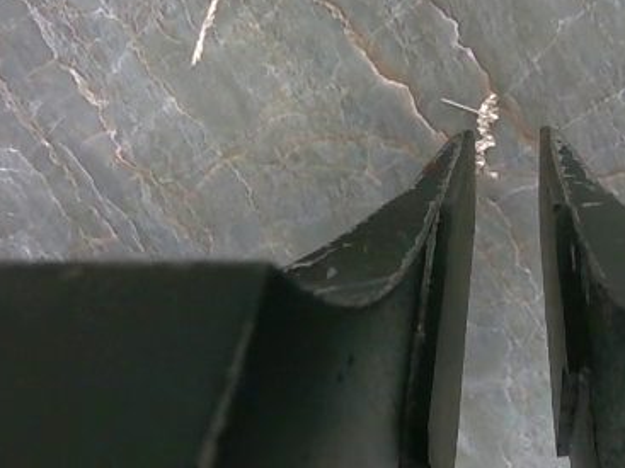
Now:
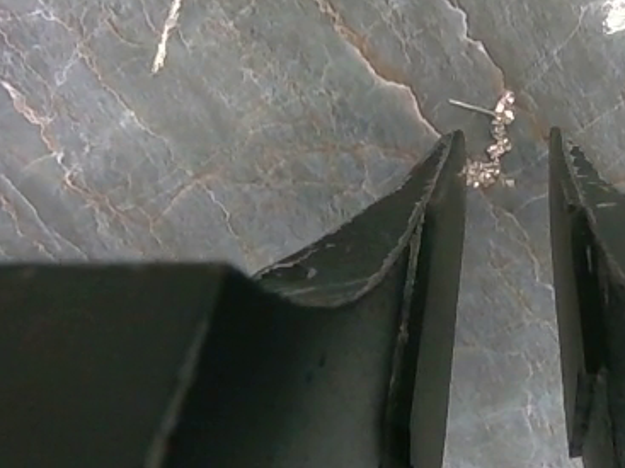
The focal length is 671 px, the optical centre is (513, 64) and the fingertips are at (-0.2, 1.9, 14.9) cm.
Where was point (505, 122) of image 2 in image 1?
[489, 121]
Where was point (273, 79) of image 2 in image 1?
[291, 74]
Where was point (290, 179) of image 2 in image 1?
[303, 162]
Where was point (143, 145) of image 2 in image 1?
[182, 127]
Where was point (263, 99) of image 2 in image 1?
[282, 92]
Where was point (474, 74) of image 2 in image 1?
[463, 76]
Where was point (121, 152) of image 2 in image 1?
[163, 132]
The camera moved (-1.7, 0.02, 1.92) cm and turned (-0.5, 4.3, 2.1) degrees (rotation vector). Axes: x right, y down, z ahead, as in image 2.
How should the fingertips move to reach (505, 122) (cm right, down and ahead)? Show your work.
In image 1: (489, 121)
Lens distortion: small
Without the rotation = (489, 121) rotated by (0.5, -4.3, -2.1) degrees = (440, 117)
Parallax in x = 440 - 505 = -65 px
Pixels from centre = 440 - 513 = -73 px
Depth = (focal length * move right - pixels from centre * move ahead) / parallax = (671 * (-1.7) - (-73) * 1.92) / (-65) = (-1140.7 - (-140.16)) / (-65) = -1000.54 / (-65) = 15.4 cm
Right of the camera = (x - centre x) * depth / focal length = (505 - 513) * 15.4 / 671 = -0.2 cm
Down from the camera = (y - centre y) * depth / focal length = (122 - 64) * 15.4 / 671 = 1.3 cm
Offset = (right, down, depth) - fingertips = (-0.2, 1.3, 15.4) - (-0.2, 1.9, 14.9) = (0.0, -0.6, 0.5) cm
Between the fingers? maybe
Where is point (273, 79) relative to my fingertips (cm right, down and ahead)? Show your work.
In image 1: (291, 74)
Lens distortion: small
Without the rotation = (291, 74) rotated by (0.5, -4.3, -2.1) degrees = (234, 78)
Parallax in x = 234 - 273 = -39 px
Pixels from centre = 234 - 513 = -279 px
Depth = (focal length * move right - pixels from centre * move ahead) / parallax = (671 * (-1.7) - (-279) * 1.92) / (-39) = (-1140.7 - (-535.68)) / (-39) = -605.02 / (-39) = 15.5 cm
Right of the camera = (x - centre x) * depth / focal length = (273 - 513) * 15.5 / 671 = -5.5 cm
Down from the camera = (y - centre y) * depth / focal length = (79 - 64) * 15.5 / 671 = 0.3 cm
Offset = (right, down, depth) - fingertips = (-5.5, 0.3, 15.5) - (-0.2, 1.9, 14.9) = (-5.3, -1.6, 0.6) cm
Between the fingers? no
